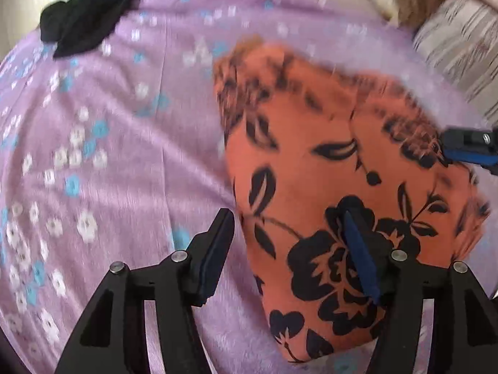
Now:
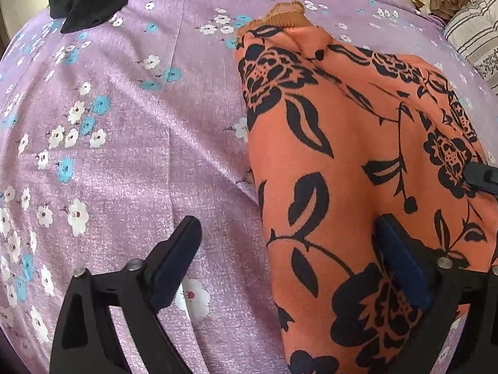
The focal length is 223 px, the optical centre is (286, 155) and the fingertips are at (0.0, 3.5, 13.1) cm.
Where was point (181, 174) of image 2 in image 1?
[174, 185]
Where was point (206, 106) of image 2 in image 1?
[192, 128]
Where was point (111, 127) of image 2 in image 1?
[111, 149]
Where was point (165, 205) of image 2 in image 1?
[163, 211]
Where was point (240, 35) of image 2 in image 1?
[216, 64]
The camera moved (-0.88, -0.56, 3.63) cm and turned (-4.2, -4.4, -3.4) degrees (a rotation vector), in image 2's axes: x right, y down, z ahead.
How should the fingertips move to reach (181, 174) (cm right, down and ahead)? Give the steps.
In image 1: (174, 185)
Lens distortion: too large to triangulate
Depth by eye ≈ 13.8 cm
Right of the camera ≈ -7.1 cm
Down from the camera ≈ 1.3 cm
Offset = (right, down, depth) - fingertips = (-7.1, 1.3, 13.8) - (0.0, 3.5, 13.1) = (-7.1, -2.2, 0.7) cm
Between the fingers? no
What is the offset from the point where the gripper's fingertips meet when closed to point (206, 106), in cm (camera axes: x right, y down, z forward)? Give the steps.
In image 1: (192, 128)
Lens distortion: small
With the camera's turn undone = (192, 128) rotated by (4.2, 4.4, 3.4) degrees = (213, 107)
Parallax in x = 213 - 206 = 7 px, too small to triangulate
Depth by eye ≈ 17.6 cm
Right of the camera ≈ -6.8 cm
Down from the camera ≈ -4.1 cm
Offset = (right, down, depth) - fingertips = (-6.8, -4.1, 17.6) - (0.0, 3.5, 13.1) = (-6.8, -7.6, 4.5) cm
Between the fingers? no
